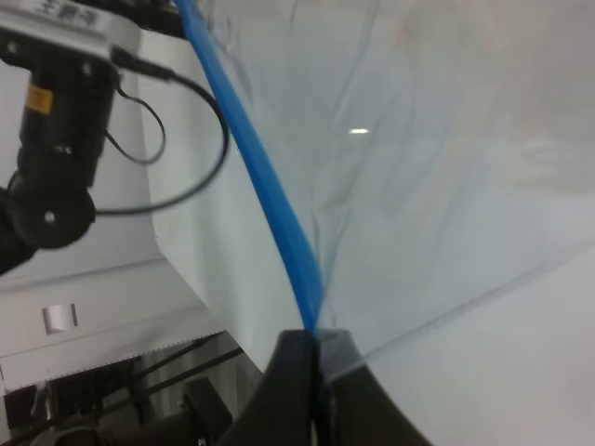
The camera sees the point at (408, 355) at a depth of 35.0 centimeters.
The distance from the point at (547, 331) to the point at (408, 355) is 10.9 centimeters.
The point at (547, 331) is at a depth of 25.6 centimeters.
Of the point at (49, 357) and the point at (455, 366), the one in front from the camera's view is the point at (455, 366).
In the real scene, the point at (265, 270) and the point at (429, 197) are separated by 24.3 centimeters, point to point.
